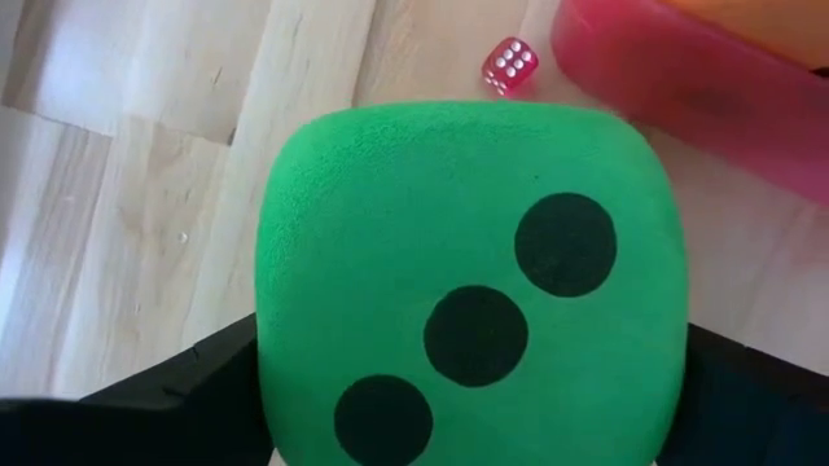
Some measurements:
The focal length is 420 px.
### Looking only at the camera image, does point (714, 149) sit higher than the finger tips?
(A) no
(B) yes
(B) yes

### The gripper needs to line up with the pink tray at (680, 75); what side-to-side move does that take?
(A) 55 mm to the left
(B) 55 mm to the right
(B) 55 mm to the right

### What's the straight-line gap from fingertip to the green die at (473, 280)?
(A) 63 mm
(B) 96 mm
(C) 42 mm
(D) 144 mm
(C) 42 mm

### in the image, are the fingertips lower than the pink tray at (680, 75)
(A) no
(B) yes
(B) yes

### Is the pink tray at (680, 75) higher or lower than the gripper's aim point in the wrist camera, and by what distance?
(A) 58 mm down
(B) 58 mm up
(B) 58 mm up

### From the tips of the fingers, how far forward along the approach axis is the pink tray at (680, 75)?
15 mm

